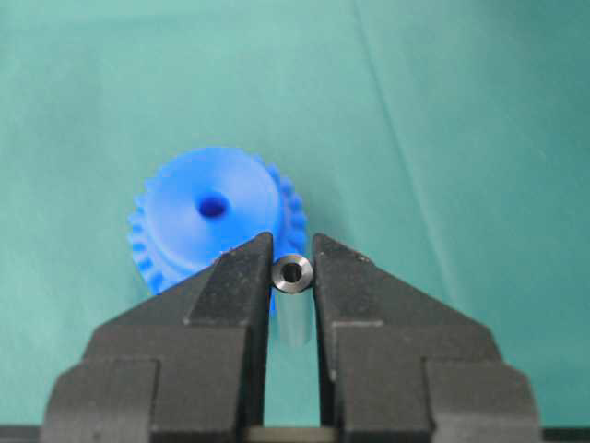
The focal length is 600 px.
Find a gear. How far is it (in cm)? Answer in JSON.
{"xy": [212, 222], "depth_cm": 25.2}
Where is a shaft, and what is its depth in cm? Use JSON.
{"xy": [292, 273], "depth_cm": 14.7}
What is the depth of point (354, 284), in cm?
11.3
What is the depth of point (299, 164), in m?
0.317
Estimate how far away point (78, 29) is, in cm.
36.1
